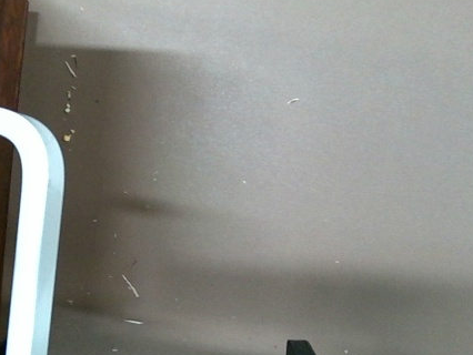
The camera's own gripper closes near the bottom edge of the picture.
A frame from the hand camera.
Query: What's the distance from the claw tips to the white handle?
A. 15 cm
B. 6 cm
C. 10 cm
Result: C.
